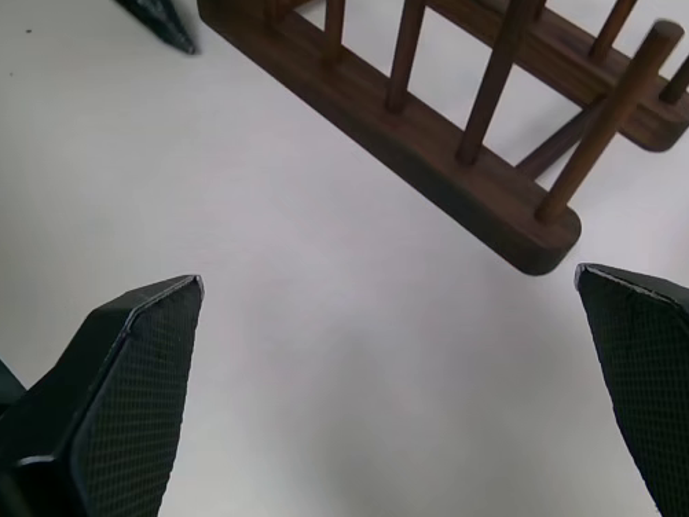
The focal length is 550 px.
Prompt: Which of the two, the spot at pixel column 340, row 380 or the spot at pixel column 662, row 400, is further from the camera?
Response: The spot at pixel column 340, row 380

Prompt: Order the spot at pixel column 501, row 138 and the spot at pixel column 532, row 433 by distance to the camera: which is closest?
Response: The spot at pixel column 532, row 433

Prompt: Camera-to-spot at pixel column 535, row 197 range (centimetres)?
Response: 20.7 cm

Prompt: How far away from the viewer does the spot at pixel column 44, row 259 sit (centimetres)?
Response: 19.4 cm

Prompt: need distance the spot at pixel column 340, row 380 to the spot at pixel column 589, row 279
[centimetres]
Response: 9.7 cm

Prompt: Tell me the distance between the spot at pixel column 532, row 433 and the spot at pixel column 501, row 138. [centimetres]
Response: 13.1 cm

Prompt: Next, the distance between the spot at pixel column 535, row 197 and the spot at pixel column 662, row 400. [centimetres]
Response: 14.0 cm

